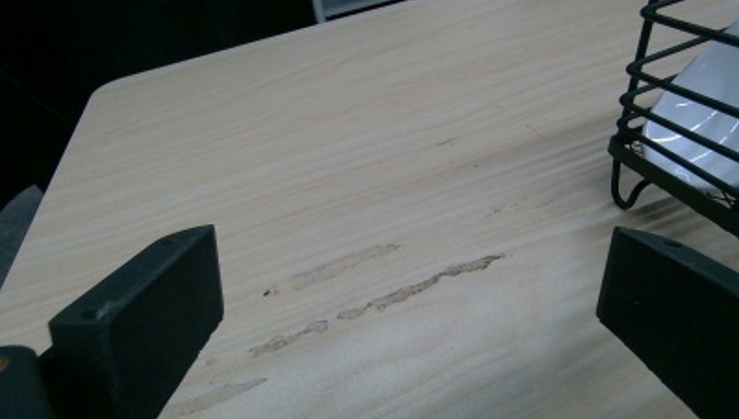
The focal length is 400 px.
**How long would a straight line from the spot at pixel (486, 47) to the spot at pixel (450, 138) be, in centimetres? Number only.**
12.2

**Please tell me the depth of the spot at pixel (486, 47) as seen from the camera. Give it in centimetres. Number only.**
30.1

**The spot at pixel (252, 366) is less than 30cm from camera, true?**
Yes

